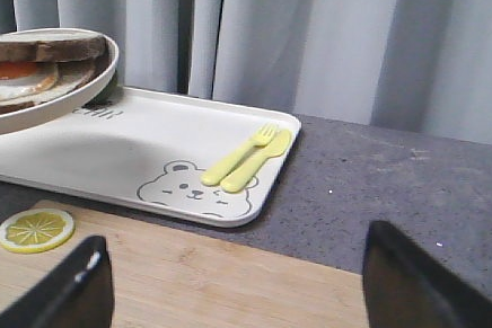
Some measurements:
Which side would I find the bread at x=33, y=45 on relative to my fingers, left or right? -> Left
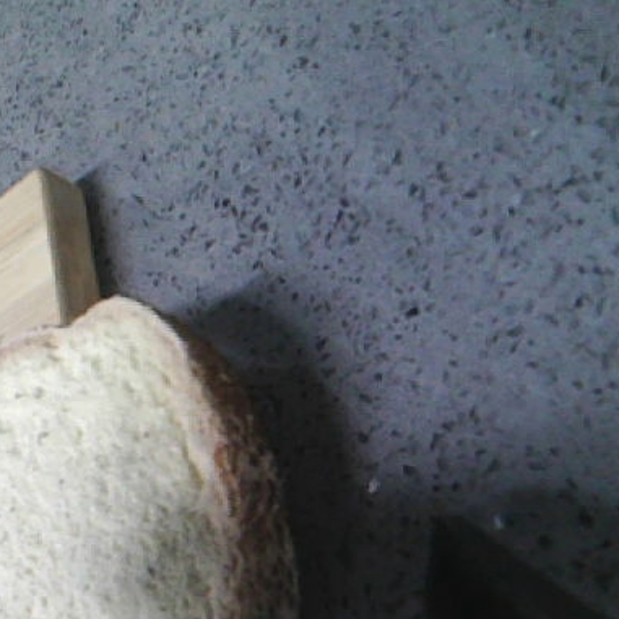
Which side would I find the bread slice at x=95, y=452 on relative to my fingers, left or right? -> Left
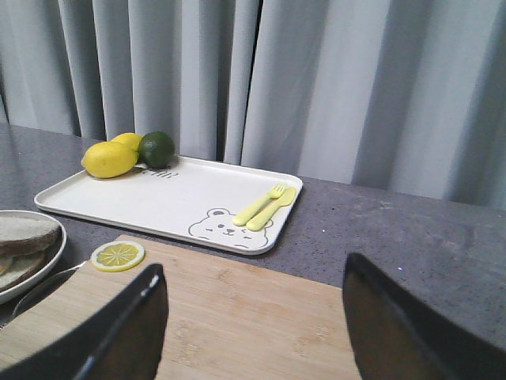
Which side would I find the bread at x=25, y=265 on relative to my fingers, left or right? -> Left
